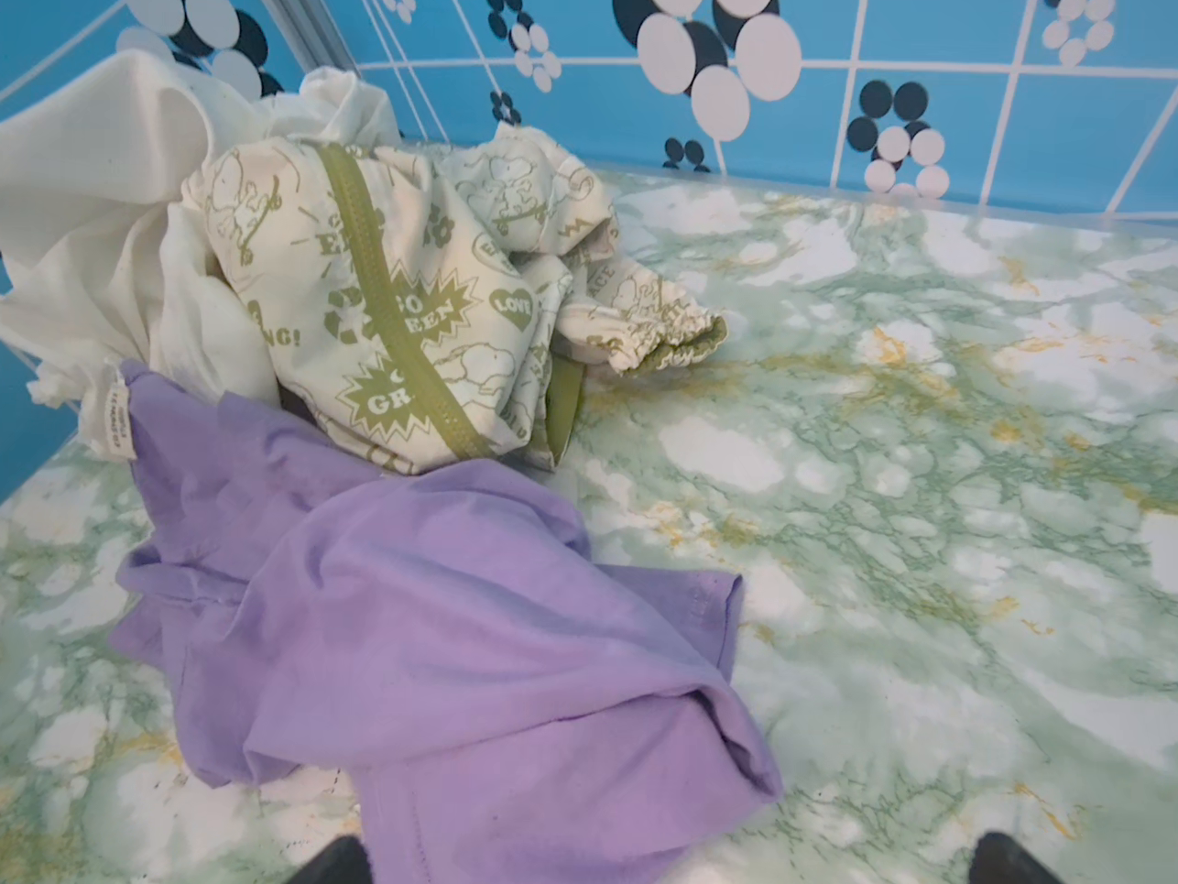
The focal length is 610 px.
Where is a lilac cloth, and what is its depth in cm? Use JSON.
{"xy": [394, 629], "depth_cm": 28.3}
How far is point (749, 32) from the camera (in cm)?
47.0
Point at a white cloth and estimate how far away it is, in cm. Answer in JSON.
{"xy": [64, 182], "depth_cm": 36.2}
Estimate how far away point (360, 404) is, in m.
0.320
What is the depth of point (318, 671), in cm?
30.3
